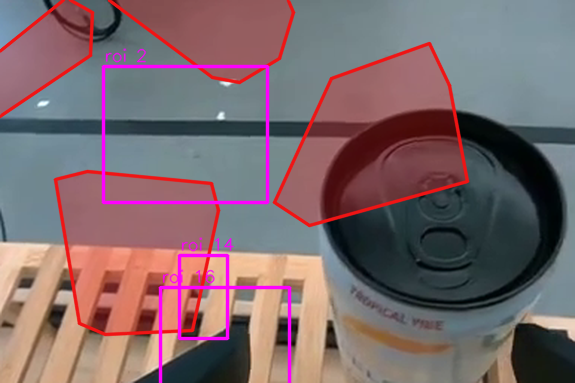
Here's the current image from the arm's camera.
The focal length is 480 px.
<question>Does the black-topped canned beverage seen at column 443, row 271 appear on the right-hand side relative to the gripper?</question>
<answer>Yes</answer>
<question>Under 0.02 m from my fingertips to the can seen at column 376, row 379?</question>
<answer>No</answer>
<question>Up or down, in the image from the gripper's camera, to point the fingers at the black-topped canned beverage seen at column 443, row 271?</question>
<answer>up</answer>
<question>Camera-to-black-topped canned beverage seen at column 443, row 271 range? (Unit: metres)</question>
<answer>0.100</answer>
